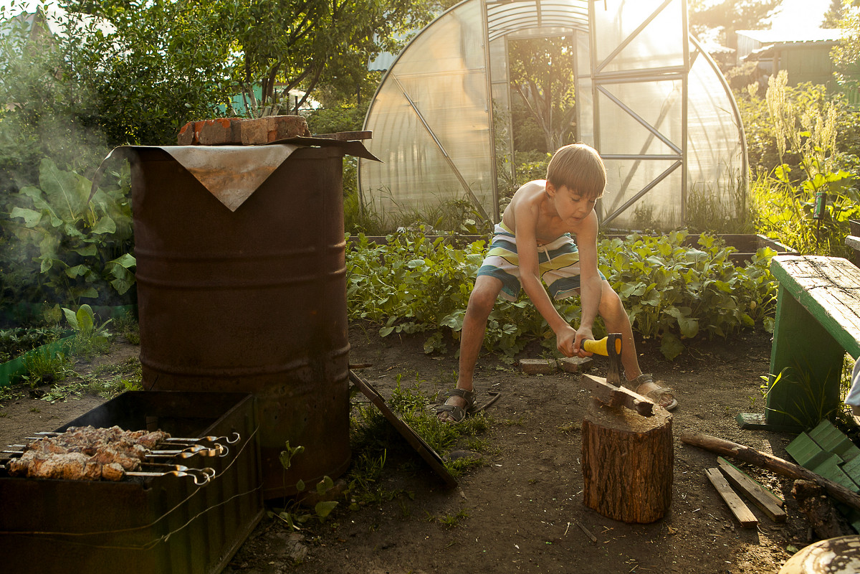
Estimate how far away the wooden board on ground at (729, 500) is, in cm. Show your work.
Edge pixels: (708, 468), (753, 527)
Physical size ≈ 30.5 cm
Size in the image = √((753 - 708)² + (527 - 468)²) = 74 px
Focal length ≈ 640 px
Distance = focal length · physical size / size in the image = 640 · 30.5 / 74 = 263.8 cm
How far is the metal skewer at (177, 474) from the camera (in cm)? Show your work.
Edge pixels: (126, 475), (214, 471)
Physical size ≈ 24.3 cm
Size in the image = √((214 - 126)² + (475 - 471)²) = 88 px
Distance = focal length · physical size / size in the image = 640 · 24.3 / 88 = 176.7 cm
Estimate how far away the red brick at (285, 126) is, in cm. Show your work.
Edge pixels: (268, 130), (307, 124)
Physical size ≈ 16.0 cm
Size in the image = √((307 - 268)² + (130 - 124)²) = 39 px
Distance = focal length · physical size / size in the image = 640 · 16.0 / 39 = 262.6 cm
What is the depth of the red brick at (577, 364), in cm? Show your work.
Edge pixels: (557, 363), (593, 361)
Physical size ≈ 24.5 cm
Size in the image = √((593 - 557)² + (363 - 361)²) = 36 px
Distance = focal length · physical size / size in the image = 640 · 24.5 / 36 = 435.6 cm
